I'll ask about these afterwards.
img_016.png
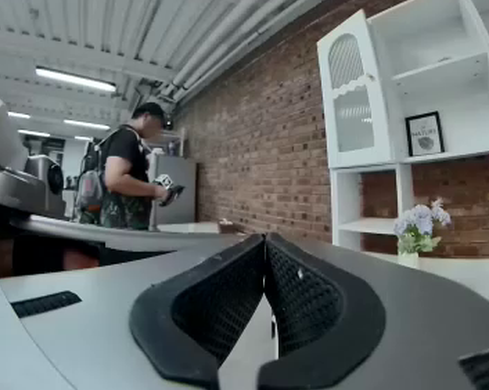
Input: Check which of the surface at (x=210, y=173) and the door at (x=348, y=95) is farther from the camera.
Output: the surface at (x=210, y=173)
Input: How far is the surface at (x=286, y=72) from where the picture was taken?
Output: ~1.41 m
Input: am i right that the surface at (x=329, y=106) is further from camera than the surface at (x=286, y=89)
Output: no
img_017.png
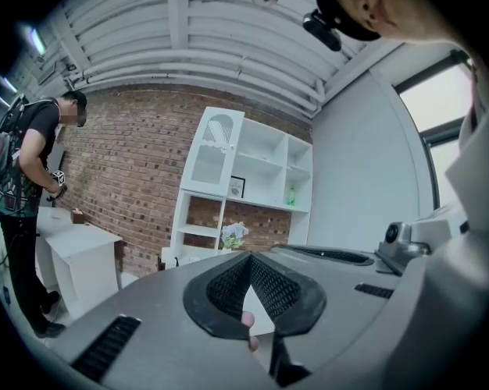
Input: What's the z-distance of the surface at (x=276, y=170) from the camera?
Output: ~0.96 m
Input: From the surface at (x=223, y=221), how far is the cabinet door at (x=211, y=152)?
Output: ~0.59 m
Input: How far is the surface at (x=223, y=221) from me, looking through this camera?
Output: ~1.01 m
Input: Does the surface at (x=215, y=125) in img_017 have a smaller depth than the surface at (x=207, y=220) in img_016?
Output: yes
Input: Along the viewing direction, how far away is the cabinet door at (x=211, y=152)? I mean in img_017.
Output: ~0.73 m
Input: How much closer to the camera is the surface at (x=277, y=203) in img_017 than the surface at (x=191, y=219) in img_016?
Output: 1.83 m
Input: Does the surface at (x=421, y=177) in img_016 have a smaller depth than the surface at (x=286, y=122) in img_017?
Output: yes
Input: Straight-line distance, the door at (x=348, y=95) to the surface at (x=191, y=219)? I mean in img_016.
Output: ~2.33 m
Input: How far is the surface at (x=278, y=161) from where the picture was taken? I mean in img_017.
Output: ~0.95 m
